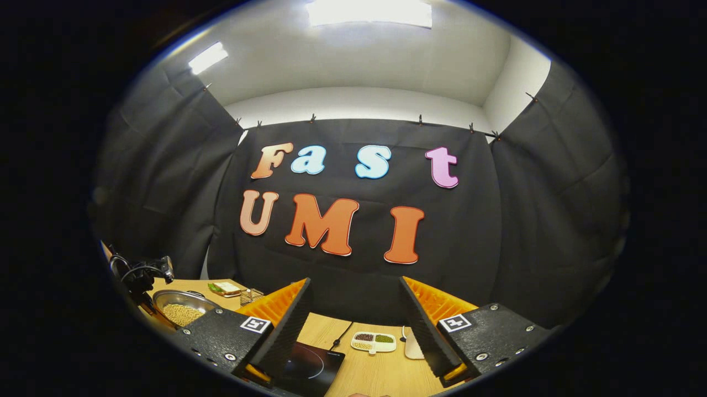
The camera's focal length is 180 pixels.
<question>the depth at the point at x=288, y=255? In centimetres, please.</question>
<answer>80.2 cm.</answer>
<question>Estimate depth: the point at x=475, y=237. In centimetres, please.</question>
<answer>65.4 cm.</answer>
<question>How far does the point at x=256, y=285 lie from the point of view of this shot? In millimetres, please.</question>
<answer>818 mm.</answer>
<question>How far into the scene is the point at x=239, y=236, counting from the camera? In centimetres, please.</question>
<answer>90.5 cm.</answer>
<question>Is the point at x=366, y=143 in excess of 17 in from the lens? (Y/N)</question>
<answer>Y.</answer>
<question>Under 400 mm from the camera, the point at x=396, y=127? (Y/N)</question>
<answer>N.</answer>
